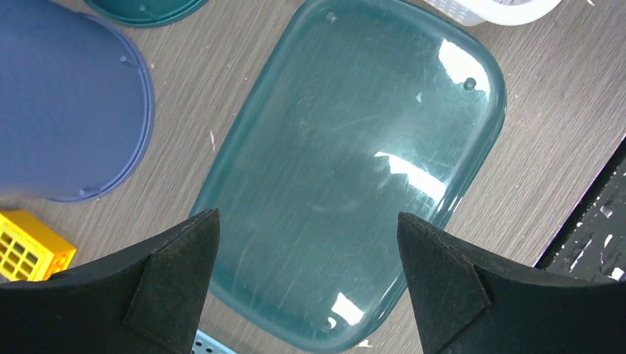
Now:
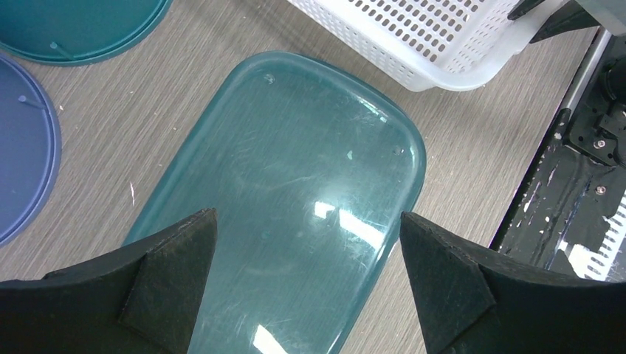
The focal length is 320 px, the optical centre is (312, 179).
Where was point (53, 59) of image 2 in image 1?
[143, 21]
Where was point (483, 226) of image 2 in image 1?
[577, 174]
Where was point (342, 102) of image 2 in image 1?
[408, 35]
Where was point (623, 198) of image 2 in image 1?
out of view
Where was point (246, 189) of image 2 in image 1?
[310, 130]
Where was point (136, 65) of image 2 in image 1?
[210, 20]
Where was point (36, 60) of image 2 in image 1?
[131, 24]
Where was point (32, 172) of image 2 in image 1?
[134, 123]
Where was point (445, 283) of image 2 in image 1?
on the gripper
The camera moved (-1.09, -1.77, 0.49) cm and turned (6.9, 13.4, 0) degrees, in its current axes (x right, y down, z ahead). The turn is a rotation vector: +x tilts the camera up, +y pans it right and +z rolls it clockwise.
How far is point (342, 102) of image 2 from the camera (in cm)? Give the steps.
Same point in image 1: (408, 35)
Lens distortion: small
Without the rotation = (408, 35) rotated by (-6.9, -13.4, 0) degrees = (328, 84)
Shift in y = 84 - 102 = -18 px
Pixels from centre = 84 - 179 = -95 px
Depth = (focal length · move down - pixels from centre · move ahead) / shift = (320 · (-1.77) - (-95) · 0.49) / (-18) = (-566.4 - (-46.55)) / (-18) = -519.85 / (-18) = 28.9 cm
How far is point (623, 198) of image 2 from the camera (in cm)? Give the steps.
Same point in image 1: out of view, so can't triangulate
Depth ≈ 37.6 cm
